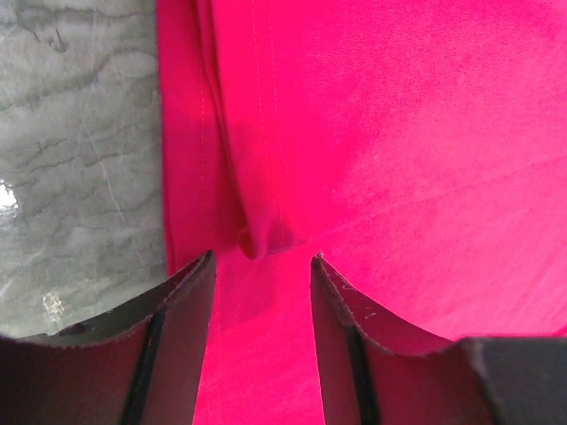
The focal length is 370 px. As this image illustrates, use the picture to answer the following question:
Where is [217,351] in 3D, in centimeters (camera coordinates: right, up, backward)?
(-3.4, -7.1, -18.6)

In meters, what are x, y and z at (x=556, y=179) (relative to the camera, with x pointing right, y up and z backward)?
(0.204, 0.024, -0.279)

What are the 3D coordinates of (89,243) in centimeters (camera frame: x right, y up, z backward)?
(-7.2, -1.1, -13.5)

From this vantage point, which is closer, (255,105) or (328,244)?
(255,105)

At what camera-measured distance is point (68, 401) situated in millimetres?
52

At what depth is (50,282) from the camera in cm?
13.4

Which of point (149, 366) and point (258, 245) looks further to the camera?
point (258, 245)

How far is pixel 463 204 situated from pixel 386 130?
0.093 meters

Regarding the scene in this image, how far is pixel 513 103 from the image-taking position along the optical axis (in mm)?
216

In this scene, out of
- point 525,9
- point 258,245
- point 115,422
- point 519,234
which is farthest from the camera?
point 519,234

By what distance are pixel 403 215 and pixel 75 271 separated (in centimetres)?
16.5

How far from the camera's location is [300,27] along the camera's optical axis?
13.7 cm

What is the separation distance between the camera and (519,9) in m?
0.186

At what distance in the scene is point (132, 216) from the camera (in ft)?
0.455

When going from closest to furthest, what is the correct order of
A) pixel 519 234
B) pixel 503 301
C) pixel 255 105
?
pixel 255 105
pixel 519 234
pixel 503 301

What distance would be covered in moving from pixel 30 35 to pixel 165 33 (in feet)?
0.123

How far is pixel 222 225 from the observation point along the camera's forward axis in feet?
0.517

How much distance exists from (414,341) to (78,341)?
2.38 inches

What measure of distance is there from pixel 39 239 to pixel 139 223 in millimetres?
33

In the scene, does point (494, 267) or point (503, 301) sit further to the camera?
point (503, 301)

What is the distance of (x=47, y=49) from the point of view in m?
0.106

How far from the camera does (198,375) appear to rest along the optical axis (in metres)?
0.121

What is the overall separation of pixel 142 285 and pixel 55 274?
0.033 metres
